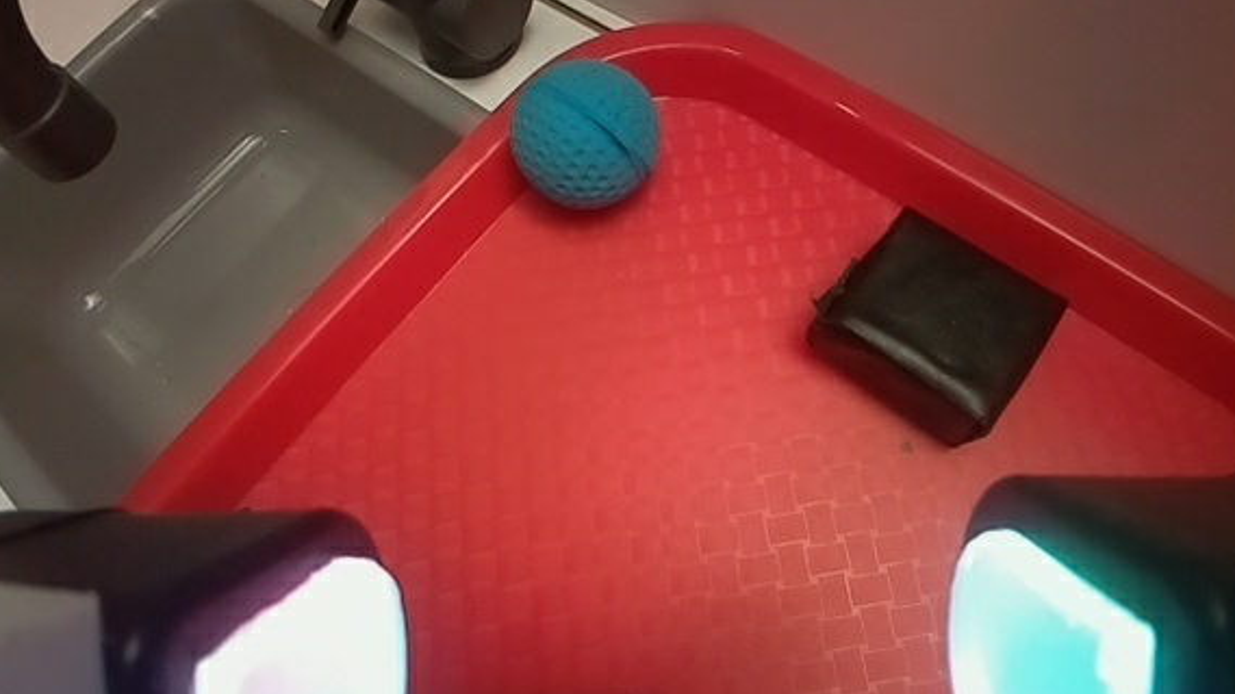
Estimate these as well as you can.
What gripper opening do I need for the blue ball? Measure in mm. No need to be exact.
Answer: Roughly 39 millimeters
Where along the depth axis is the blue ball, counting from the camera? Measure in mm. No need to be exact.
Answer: Roughly 182 millimeters
